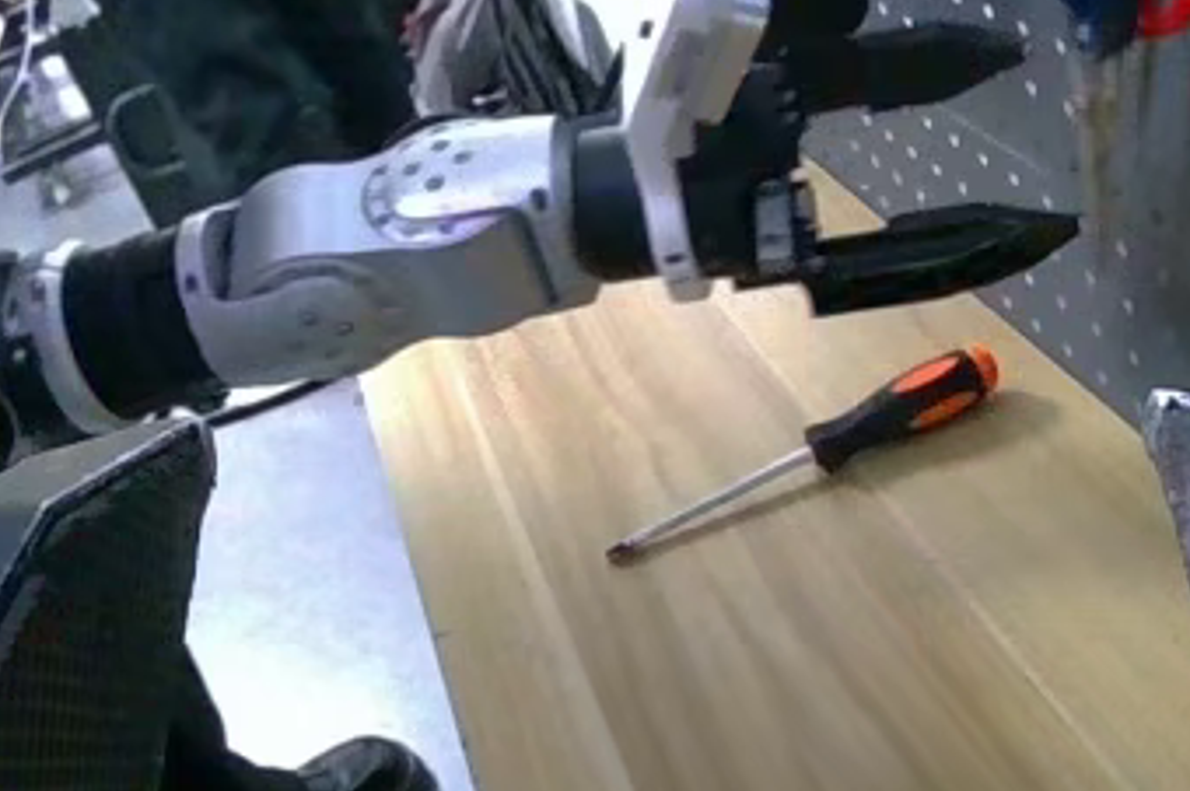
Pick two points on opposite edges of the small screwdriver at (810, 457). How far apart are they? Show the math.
Physical size ≈ 17.9 cm
Opposite edges: (609, 558), (997, 364)
Apparent size = √((997 − 609)² + (558 − 364)²) = 434 px
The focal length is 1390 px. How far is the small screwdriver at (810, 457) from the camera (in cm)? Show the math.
Depth = focal length × physical size ÷ apparent size = 1390 × 17.9 ÷ 434 = 57.3 cm
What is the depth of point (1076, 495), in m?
0.515
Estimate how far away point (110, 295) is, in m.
0.462
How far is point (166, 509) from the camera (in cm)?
9.2
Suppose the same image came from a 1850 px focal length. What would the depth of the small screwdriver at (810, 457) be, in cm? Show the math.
Depth = focal length × physical size ÷ apparent size = 1850 × 17.9 ÷ 434 = 76.3 cm
